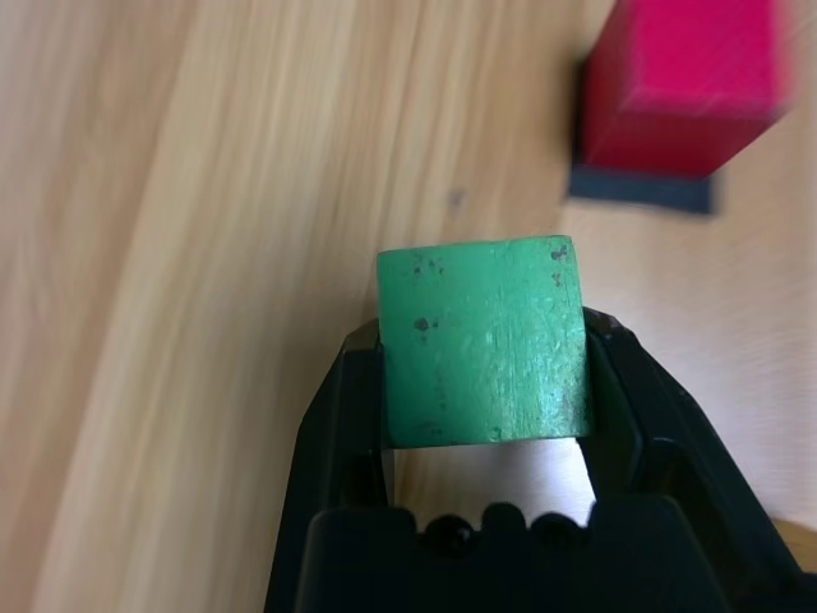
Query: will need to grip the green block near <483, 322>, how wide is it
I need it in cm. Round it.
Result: 4 centimeters.
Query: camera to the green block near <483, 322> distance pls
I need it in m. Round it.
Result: 0.10 meters.
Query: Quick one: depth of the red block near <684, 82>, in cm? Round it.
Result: 13 centimeters.
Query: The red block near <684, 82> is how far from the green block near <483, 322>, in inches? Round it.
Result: 3 inches.
